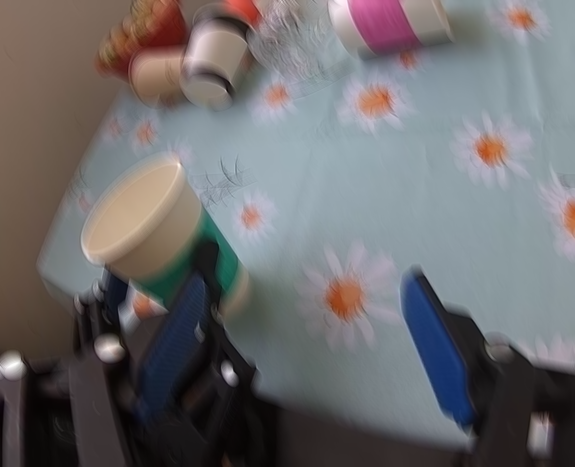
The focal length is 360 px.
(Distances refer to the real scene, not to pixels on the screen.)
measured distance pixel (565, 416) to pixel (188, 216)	177 mm.
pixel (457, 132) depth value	217 mm.
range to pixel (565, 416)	57 mm.
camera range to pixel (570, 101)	177 mm.
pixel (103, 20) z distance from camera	701 mm.
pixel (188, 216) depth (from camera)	180 mm.
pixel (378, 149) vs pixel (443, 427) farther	Pixel (378, 149).
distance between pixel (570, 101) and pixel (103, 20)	961 mm.
